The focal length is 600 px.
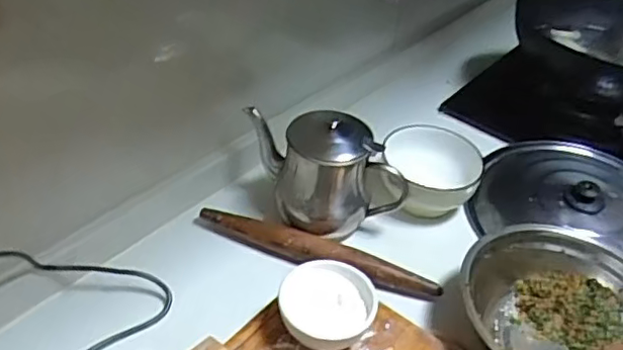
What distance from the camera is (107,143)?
120.3 centimetres

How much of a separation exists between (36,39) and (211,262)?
22.86 inches

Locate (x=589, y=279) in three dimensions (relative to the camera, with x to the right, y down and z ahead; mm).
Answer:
(325, 122, 700)

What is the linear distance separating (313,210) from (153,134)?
0.584m

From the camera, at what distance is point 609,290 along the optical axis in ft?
2.222

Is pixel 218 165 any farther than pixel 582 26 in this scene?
No

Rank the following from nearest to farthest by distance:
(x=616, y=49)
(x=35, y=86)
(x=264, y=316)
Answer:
(x=264, y=316)
(x=616, y=49)
(x=35, y=86)

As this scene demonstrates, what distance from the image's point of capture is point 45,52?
108.1cm

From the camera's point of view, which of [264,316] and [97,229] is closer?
[264,316]

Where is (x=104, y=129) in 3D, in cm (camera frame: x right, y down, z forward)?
(-40.7, -8.9, 118.9)

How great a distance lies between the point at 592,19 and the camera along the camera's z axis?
3.276ft

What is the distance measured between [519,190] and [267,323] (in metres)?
0.405

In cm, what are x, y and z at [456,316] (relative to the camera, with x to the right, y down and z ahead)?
(16.8, 16.3, 69.5)

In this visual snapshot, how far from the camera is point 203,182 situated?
0.768m

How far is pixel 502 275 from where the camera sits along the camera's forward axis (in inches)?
29.33

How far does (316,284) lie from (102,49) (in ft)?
2.284

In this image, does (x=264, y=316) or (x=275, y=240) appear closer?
(x=264, y=316)

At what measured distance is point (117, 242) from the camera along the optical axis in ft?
2.507

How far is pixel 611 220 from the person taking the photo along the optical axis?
778 millimetres

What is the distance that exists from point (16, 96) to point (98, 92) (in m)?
0.142

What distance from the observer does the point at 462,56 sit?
124.3 cm

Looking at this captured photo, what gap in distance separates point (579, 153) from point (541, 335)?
357 mm

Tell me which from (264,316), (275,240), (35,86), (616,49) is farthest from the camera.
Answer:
(35,86)
